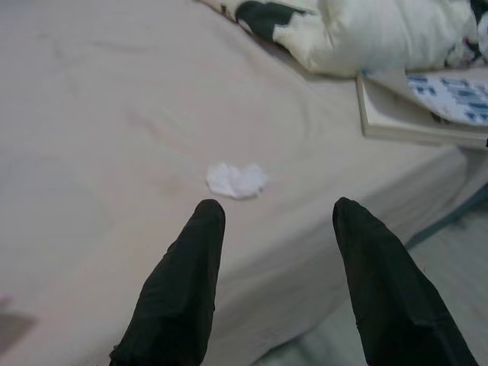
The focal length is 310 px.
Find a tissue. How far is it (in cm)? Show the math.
Location: (237, 178)
Endpoints: (205, 180), (266, 182)
Apparent size = sqrt((266 - 205)^2 + (182 - 180)^2) = 61 px
Actual size ≈ 7.2 cm
Depth = focal length * actual size / apparent size = 310 * 7.2 / 61 = 36.6 cm
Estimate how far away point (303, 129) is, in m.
0.432
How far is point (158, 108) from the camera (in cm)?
46.1
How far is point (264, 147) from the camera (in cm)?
40.8
